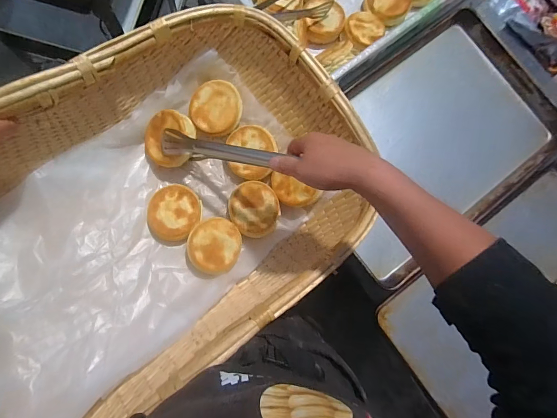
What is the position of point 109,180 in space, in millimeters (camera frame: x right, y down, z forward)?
(-315, -53, 605)

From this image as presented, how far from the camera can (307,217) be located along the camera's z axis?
672 millimetres

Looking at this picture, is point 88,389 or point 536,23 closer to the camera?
point 88,389

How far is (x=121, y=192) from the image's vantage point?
2.011 ft

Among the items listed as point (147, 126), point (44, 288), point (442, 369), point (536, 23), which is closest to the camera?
point (44, 288)

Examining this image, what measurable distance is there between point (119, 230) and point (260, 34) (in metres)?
0.433

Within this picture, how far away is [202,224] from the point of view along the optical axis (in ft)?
2.028

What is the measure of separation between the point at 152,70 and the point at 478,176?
758 mm

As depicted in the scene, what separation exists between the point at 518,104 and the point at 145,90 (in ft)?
2.871

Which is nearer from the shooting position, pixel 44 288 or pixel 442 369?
pixel 44 288

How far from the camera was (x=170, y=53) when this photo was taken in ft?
1.878

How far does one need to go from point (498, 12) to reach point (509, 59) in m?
0.193

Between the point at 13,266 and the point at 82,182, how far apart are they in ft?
0.574

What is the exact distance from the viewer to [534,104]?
868 mm

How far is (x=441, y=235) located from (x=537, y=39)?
85.1 cm

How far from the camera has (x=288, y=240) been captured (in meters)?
0.669

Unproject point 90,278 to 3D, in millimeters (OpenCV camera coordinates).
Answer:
(-330, 121, 568)

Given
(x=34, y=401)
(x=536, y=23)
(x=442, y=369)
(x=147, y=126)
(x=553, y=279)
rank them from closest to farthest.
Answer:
(x=34, y=401), (x=147, y=126), (x=442, y=369), (x=553, y=279), (x=536, y=23)

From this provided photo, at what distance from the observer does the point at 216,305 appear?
60.5cm

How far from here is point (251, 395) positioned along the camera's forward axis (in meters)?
0.312

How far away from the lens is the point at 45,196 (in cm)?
55.5

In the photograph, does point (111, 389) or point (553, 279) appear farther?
point (553, 279)

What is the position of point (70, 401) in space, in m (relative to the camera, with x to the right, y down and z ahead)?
(-0.309, 0.284, 0.478)
